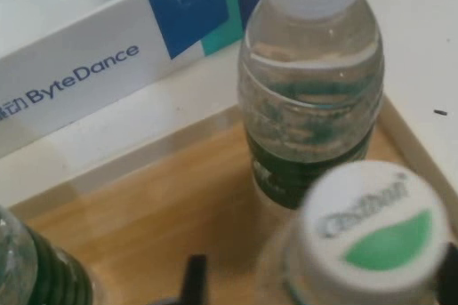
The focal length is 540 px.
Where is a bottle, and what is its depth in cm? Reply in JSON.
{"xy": [312, 62], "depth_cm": 18.5}
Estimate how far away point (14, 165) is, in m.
0.364
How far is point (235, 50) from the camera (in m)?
0.383
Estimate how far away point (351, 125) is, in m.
0.213
